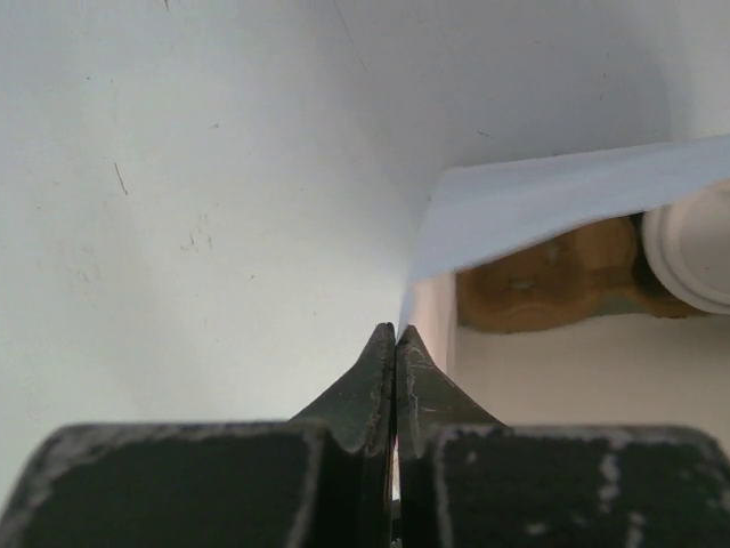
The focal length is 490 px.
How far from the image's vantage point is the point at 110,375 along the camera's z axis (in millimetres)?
412

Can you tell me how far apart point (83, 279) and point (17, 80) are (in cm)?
15.4

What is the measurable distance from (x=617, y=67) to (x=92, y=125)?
405 millimetres

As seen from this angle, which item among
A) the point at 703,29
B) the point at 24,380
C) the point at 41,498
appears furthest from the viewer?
the point at 24,380

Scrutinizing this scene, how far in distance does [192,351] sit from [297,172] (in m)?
0.17

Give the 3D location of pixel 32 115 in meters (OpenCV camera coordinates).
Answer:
(-0.250, -0.119, 0.387)

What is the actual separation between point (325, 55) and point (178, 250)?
0.619ft

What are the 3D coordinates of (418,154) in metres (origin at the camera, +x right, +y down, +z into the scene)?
(0.042, -0.093, 0.380)

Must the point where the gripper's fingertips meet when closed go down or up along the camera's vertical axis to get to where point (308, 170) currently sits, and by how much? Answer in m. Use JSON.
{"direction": "up", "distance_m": 0.098}

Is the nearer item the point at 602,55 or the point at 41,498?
the point at 41,498

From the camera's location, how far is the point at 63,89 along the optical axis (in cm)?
38.3

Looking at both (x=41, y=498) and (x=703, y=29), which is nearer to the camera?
(x=41, y=498)

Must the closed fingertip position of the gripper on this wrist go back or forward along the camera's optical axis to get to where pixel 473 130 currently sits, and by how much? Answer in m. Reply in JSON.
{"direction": "forward", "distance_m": 0.227}

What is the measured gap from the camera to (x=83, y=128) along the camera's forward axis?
38.6 cm

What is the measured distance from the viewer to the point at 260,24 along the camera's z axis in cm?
37.2

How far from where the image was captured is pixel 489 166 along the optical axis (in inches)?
14.68

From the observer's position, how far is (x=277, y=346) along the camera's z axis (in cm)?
40.4

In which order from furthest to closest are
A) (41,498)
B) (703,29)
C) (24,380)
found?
(24,380) > (703,29) > (41,498)

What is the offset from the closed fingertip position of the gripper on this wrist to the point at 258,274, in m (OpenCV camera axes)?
(-0.094, -0.018, 0.248)

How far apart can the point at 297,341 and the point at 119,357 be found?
0.473 feet

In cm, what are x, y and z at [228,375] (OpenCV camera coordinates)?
(-11.0, 8.2, 40.9)

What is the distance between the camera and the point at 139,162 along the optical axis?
388mm

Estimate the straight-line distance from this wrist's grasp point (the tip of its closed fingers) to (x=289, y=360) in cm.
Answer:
27.1

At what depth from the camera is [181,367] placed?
16.10 inches

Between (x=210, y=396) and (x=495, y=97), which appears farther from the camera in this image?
(x=210, y=396)

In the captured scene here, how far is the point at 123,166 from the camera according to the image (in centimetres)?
38.9

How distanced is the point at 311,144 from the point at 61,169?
19.3 centimetres
